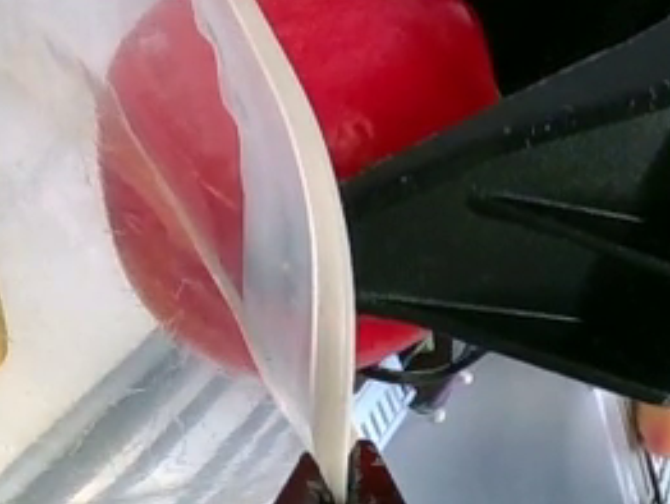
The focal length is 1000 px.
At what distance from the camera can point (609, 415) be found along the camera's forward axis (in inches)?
36.75

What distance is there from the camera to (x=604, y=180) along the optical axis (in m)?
0.146

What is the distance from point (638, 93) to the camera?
5.17 inches

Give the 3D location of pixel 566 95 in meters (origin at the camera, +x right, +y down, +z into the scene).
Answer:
(0.031, -0.021, 0.135)

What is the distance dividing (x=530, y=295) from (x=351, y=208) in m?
0.034

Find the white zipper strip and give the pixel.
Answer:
(254, 101)

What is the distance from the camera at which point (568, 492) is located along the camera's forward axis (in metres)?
0.826

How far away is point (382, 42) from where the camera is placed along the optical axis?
164 mm

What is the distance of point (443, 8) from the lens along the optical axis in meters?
0.177

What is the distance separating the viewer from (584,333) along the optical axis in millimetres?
160

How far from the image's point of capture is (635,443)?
0.987 meters

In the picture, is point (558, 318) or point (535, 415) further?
point (535, 415)

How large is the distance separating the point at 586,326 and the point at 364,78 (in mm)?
53

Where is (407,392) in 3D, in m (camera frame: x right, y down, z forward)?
(0.046, 0.088, 0.613)

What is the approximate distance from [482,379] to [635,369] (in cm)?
55.1

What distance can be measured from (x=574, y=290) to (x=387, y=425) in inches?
17.42
